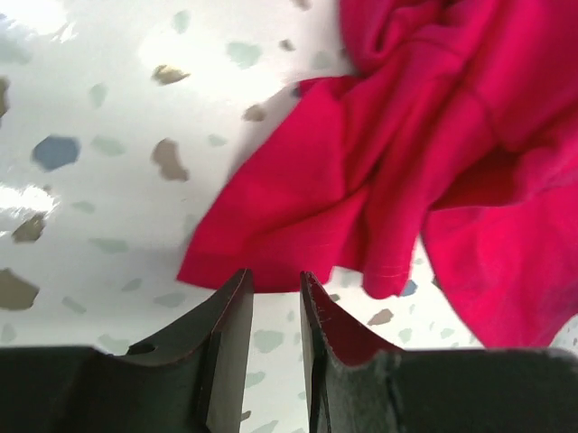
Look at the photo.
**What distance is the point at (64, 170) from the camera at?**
13.3 cm

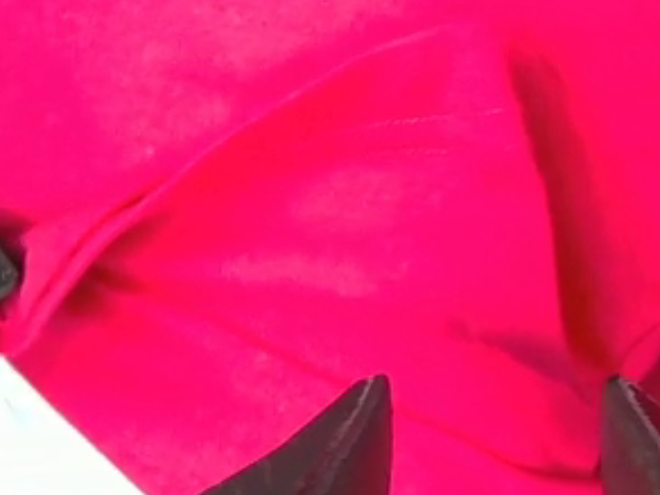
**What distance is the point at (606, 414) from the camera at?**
13.9 cm

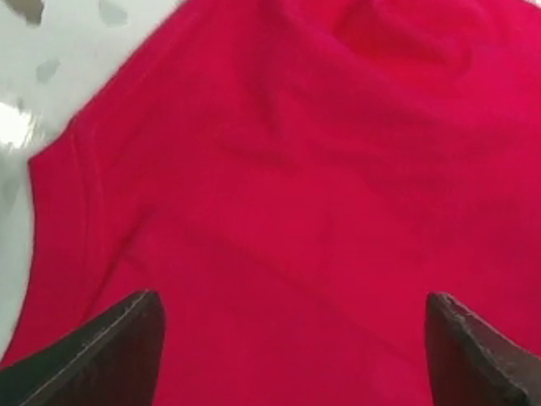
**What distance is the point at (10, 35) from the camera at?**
27.3 cm

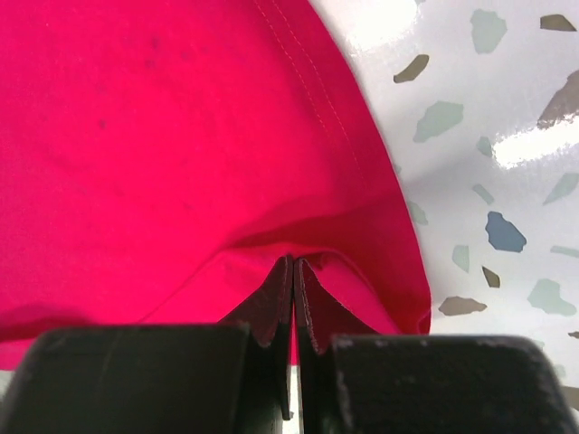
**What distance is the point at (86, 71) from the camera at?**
18.3 cm

